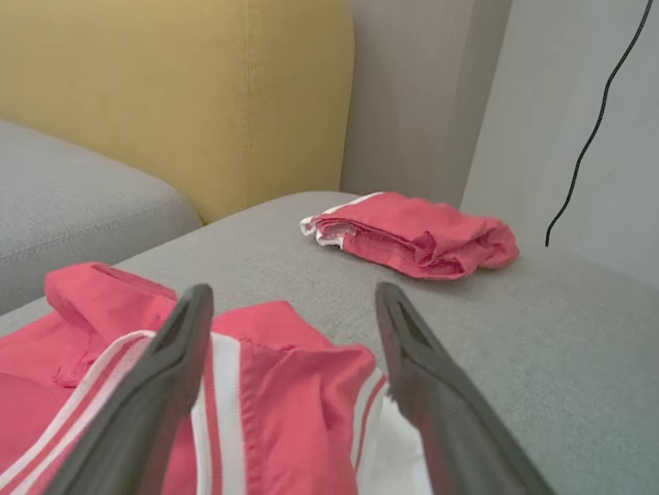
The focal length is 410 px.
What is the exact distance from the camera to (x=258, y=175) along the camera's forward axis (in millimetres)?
653

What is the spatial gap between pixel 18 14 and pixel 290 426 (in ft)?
3.796

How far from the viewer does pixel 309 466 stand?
4.77 inches

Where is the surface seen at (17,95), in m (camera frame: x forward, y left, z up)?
(0.961, 0.788, 0.387)

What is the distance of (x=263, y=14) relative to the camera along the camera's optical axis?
568 millimetres

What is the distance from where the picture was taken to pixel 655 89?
2.549 ft

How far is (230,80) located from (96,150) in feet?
1.364

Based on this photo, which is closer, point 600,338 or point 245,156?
point 600,338

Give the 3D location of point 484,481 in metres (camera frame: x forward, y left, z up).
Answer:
(0.063, -0.024, -0.036)

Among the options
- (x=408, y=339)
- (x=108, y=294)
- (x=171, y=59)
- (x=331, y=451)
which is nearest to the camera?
(x=408, y=339)

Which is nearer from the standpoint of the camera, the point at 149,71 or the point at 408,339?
the point at 408,339

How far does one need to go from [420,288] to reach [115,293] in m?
0.236

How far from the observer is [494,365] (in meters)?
0.279

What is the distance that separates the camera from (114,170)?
0.634 m

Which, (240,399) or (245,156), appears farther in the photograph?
(245,156)

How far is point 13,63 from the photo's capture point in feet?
3.040

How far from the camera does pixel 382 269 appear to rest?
0.371 m

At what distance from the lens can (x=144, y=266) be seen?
1.172 feet

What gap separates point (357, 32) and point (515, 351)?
2.260 feet

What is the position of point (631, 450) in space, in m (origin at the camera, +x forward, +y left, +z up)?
(0.241, -0.174, -0.117)

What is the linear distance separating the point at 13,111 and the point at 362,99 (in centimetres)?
91.6

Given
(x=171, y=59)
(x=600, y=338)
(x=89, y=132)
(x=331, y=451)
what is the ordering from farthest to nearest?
(x=89, y=132)
(x=171, y=59)
(x=600, y=338)
(x=331, y=451)

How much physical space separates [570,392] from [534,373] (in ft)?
0.075
